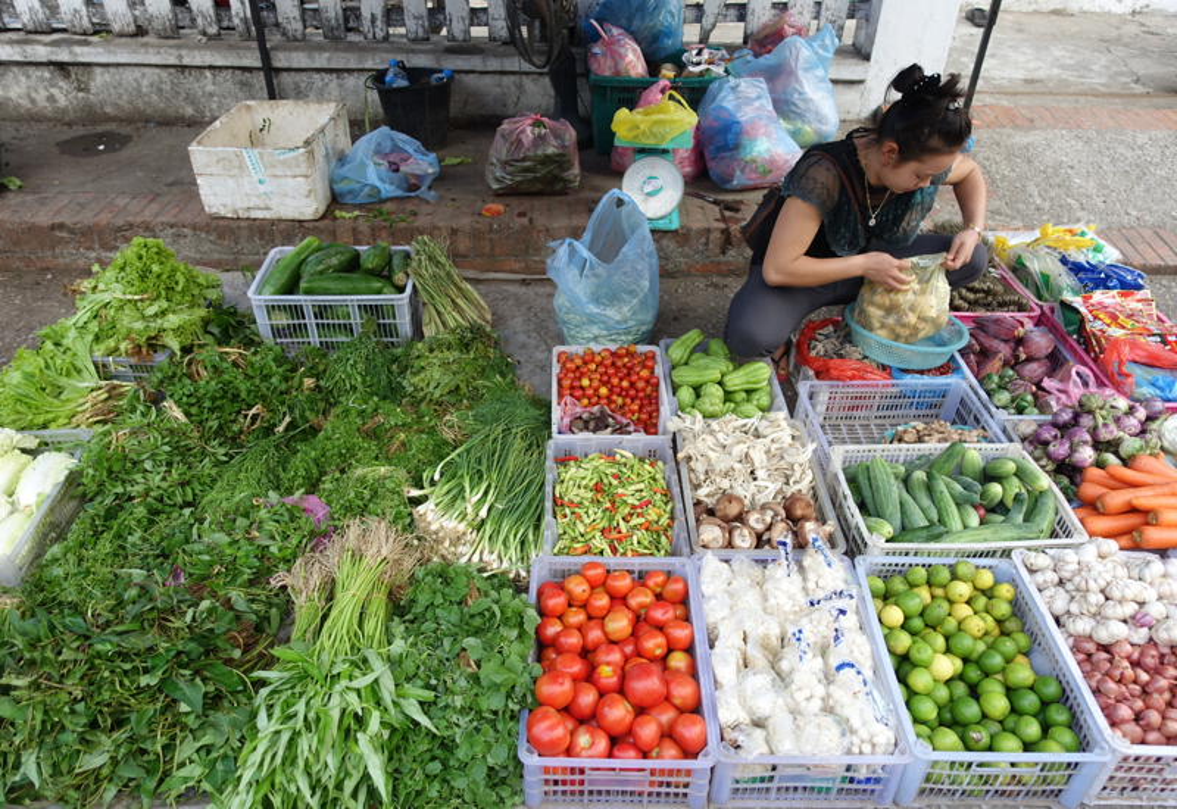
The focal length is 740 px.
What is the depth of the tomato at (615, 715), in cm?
204.7
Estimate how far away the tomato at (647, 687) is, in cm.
210.2
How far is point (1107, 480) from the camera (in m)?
2.852
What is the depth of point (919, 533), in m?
2.551
